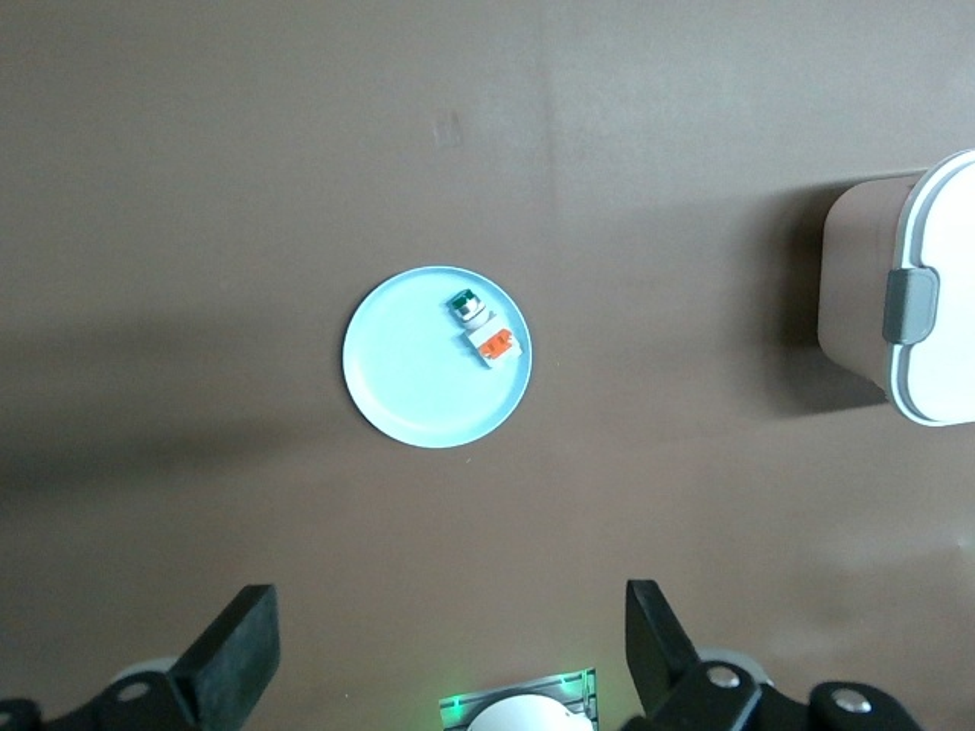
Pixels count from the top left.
Could you tell me the width of the blue plate? (in cm) Return JSON.
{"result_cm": 18.7}
Distance from the blue plate at (398,383) to the small white block at (485,329)? (in cm) Return JSON.
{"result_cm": 10.4}
From where this photo was taken, how far away is the blue plate? (in cm) Return JSON.
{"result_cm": 59.1}
What is the distance between the camera and the small white block? (in cm) Return JSON.
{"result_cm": 56.6}
